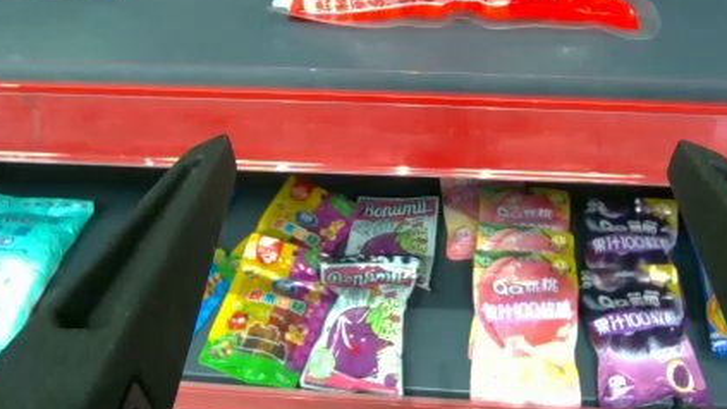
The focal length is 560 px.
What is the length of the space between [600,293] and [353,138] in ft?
1.528

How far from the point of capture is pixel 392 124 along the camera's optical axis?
0.862 feet

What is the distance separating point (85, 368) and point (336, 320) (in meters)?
0.553

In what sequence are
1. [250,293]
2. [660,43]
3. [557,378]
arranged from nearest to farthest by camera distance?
1. [660,43]
2. [557,378]
3. [250,293]

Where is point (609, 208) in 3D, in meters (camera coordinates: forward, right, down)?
(0.683, 0.308, 0.006)

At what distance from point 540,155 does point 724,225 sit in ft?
0.541

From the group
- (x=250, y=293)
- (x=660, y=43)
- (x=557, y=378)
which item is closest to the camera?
(x=660, y=43)

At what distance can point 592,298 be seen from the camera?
24.44 inches

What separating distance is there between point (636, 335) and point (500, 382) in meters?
0.155

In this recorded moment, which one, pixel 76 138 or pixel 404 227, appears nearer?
pixel 76 138

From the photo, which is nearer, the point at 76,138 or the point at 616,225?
the point at 76,138

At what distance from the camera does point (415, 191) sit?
0.732 m

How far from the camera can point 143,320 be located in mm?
84

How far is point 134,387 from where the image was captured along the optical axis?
0.266ft

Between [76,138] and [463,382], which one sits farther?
[463,382]

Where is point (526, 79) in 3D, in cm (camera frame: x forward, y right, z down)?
(25.4, 7.6, -5.8)

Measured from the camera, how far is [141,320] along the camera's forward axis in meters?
0.083

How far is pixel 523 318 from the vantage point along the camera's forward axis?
597 mm

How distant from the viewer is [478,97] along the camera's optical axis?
0.254 m

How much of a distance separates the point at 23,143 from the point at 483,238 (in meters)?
0.473

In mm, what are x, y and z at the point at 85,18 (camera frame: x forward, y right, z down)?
(313, -148, -100)

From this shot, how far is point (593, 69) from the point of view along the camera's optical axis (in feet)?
0.838

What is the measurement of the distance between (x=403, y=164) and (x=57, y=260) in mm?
586
